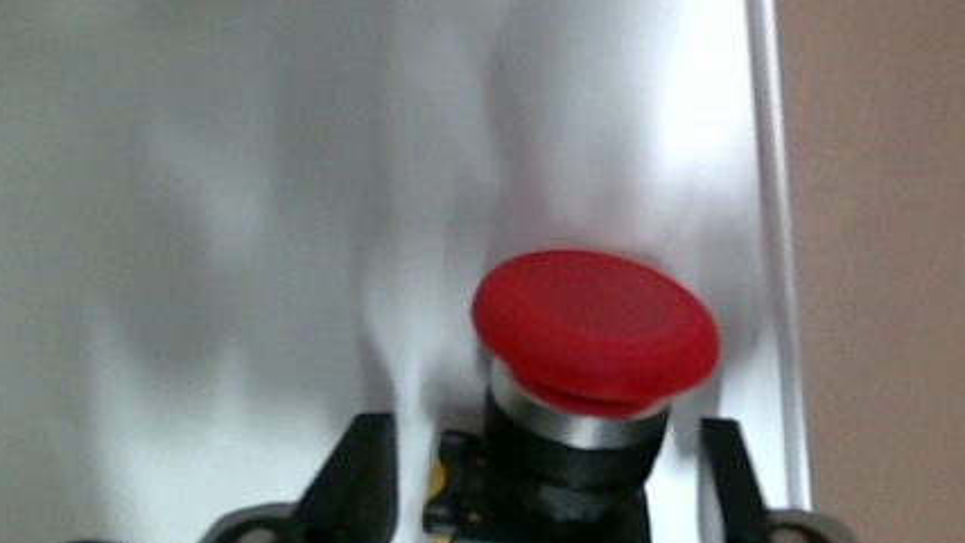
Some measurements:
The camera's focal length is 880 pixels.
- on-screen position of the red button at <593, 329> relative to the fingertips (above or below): Above.
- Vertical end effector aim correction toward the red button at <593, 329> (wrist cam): Up.
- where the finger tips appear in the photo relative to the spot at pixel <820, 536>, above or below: Above.
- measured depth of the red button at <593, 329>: 137 millimetres.
